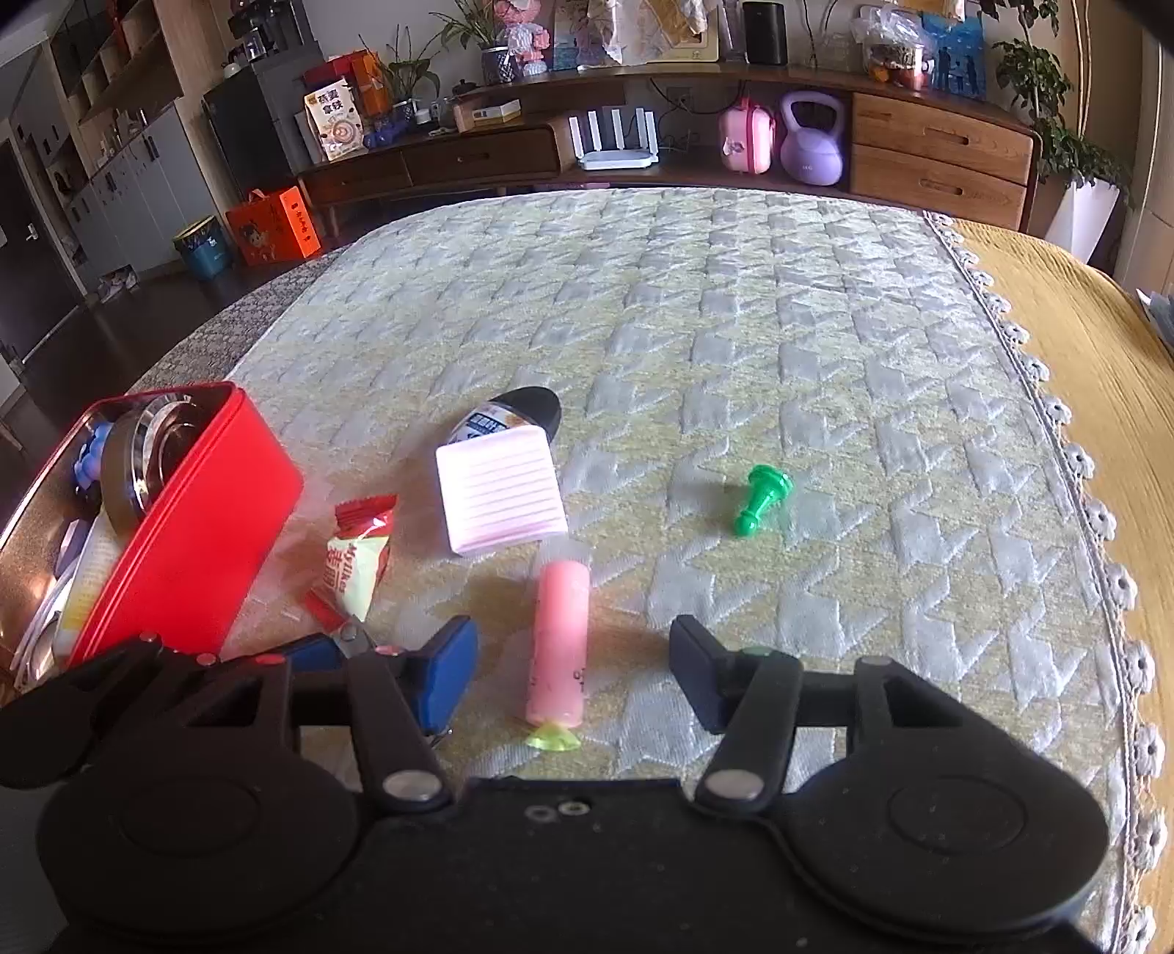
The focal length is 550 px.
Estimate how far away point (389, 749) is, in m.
0.06
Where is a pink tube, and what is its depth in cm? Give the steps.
Pixel: (558, 646)
Opposite edges: (531, 653), (586, 657)
Span in pixels = sqrt((586 - 531)**2 + (657 - 653)**2) = 55 px
Real span ~ 1.6 cm
Depth = focal length * real span / span in pixels = 550 * 1.6 / 55 = 16.0 cm
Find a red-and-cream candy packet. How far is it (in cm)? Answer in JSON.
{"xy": [356, 560], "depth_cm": 18.4}
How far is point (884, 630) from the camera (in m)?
0.15
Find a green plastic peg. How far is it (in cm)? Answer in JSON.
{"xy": [764, 500], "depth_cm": 18.5}
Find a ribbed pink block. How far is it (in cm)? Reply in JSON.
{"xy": [502, 490], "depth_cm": 19.9}
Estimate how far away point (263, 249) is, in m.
1.90
